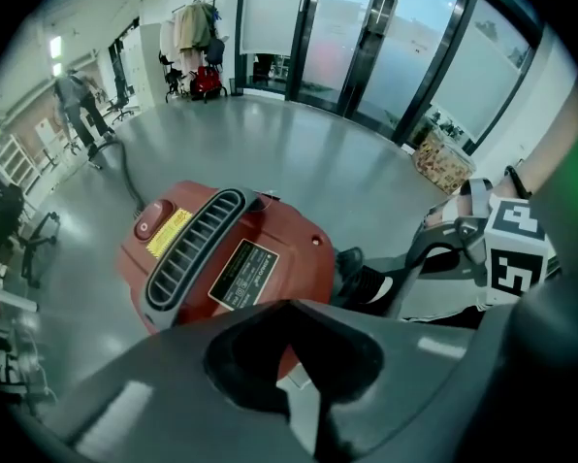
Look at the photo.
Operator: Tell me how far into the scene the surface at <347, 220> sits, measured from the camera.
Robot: About 694 mm
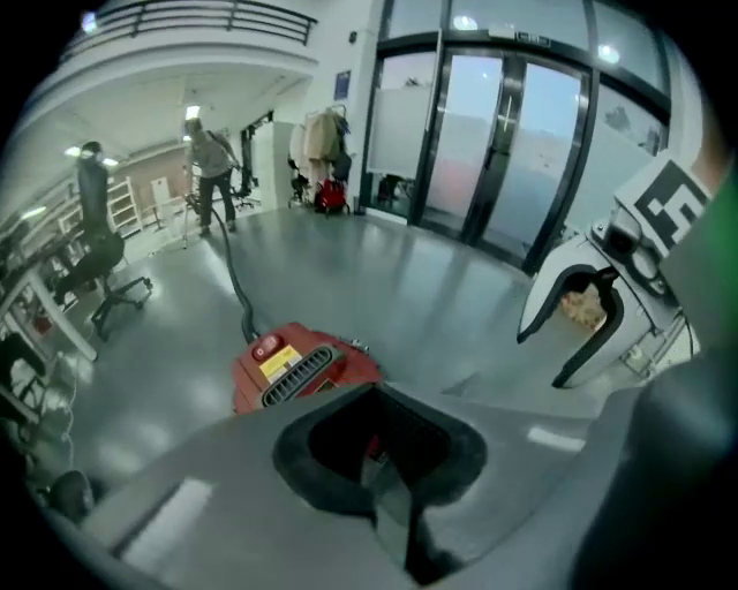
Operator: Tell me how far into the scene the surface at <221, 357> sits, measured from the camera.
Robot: About 615 mm
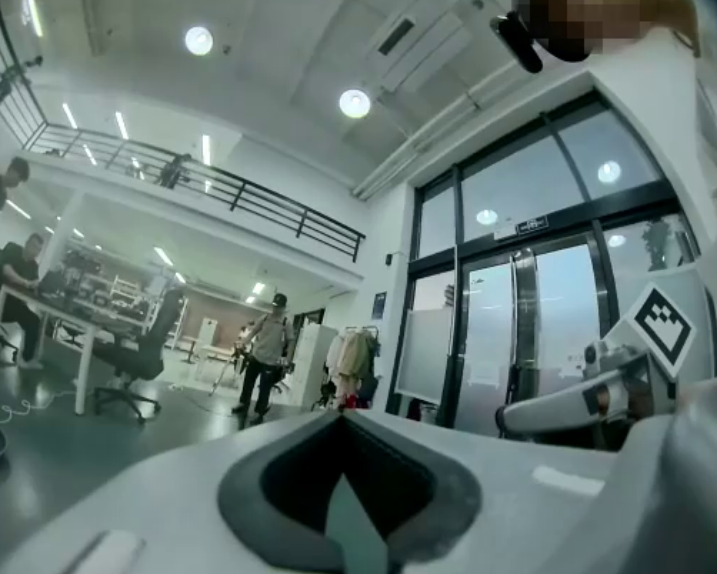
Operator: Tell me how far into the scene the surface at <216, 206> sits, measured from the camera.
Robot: About 2750 mm
